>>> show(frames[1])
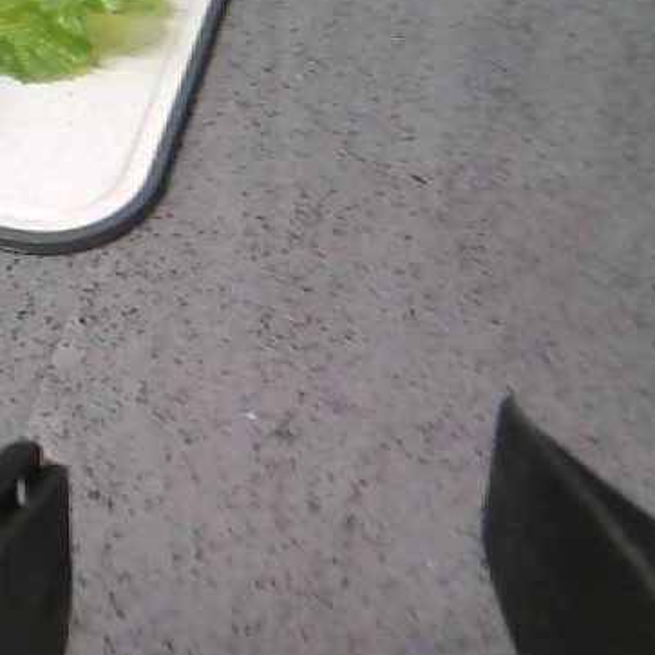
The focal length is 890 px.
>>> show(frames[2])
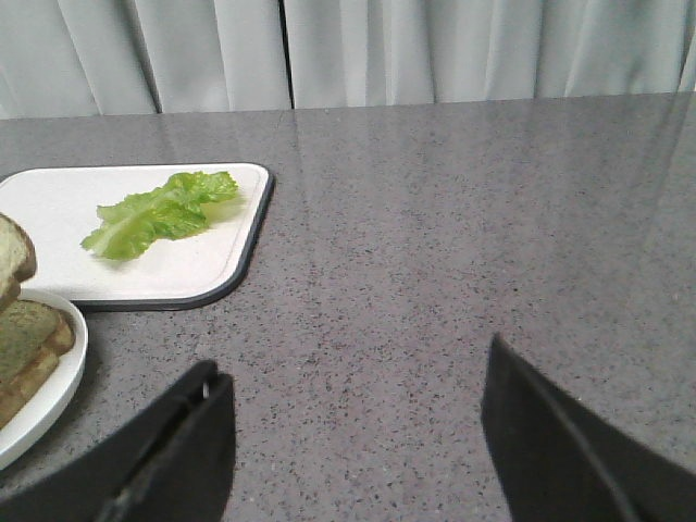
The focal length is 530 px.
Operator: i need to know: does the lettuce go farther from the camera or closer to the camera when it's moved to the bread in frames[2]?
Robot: closer
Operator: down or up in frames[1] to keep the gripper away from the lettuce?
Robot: down
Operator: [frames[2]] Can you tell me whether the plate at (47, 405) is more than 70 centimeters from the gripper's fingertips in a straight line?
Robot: nope
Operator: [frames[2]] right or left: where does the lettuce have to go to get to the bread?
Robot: left
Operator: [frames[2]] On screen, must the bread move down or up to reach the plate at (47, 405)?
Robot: down
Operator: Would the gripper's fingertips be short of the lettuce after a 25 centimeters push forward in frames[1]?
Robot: yep
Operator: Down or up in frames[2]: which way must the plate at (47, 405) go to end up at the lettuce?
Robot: up
